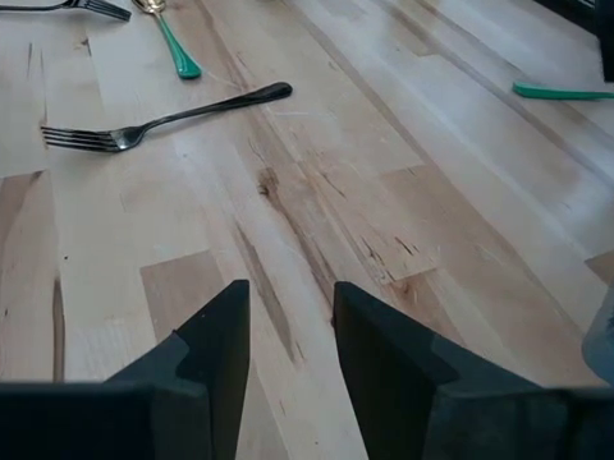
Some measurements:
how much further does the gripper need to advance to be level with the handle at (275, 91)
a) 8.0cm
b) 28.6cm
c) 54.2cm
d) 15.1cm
b
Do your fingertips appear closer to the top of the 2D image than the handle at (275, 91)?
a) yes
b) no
b
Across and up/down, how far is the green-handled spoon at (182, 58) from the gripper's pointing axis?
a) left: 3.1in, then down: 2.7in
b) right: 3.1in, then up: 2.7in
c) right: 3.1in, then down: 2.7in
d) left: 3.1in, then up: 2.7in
d
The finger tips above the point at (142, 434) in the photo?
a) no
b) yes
b
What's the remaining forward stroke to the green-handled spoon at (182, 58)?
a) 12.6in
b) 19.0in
a
